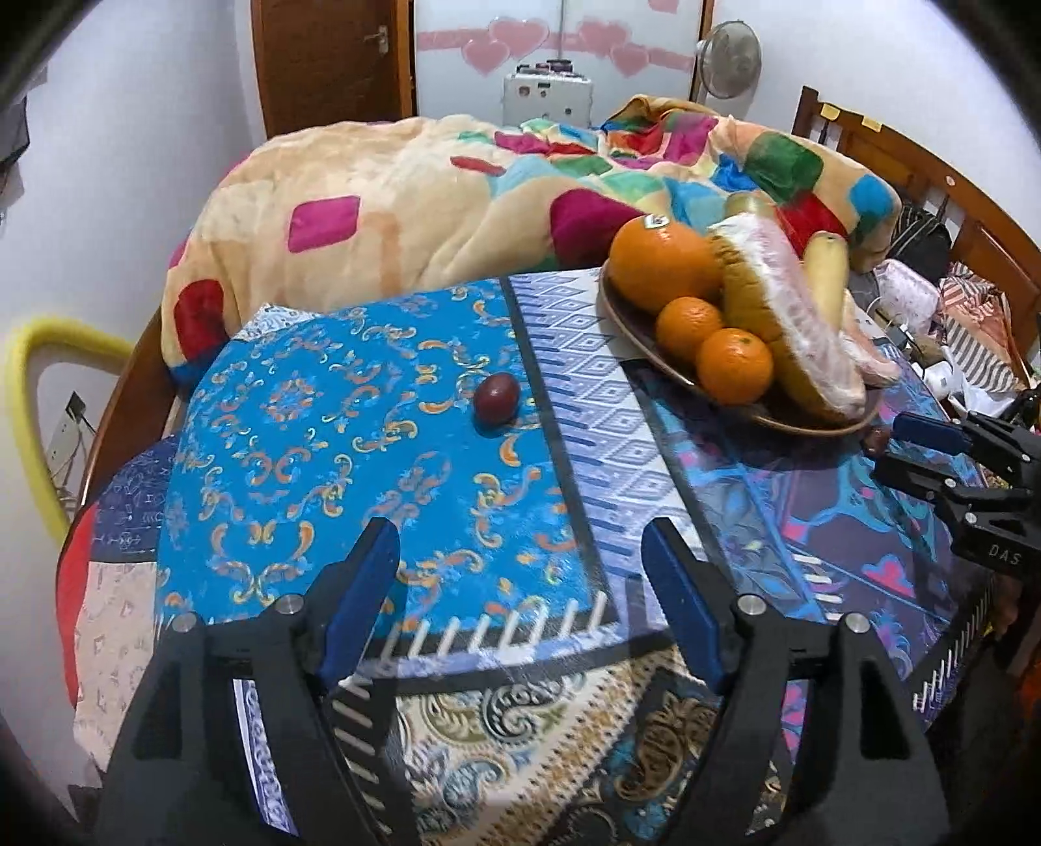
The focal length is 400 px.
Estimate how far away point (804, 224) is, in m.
0.481
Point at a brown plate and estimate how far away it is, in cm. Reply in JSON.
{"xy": [775, 409], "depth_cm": 15.6}
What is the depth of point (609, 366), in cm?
19.8
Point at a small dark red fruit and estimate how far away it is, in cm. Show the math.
Location: (496, 397)
Opposite edges: (496, 373), (496, 426)
Size in pixels = 426 − 373 = 53 px
Physical size ≈ 2.3 cm
Depth = focal length × physical size ÷ size in pixels = 400 × 2.3 ÷ 53 = 17.4 cm
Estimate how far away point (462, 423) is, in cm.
17.6
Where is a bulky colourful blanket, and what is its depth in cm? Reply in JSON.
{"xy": [330, 218], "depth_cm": 38.9}
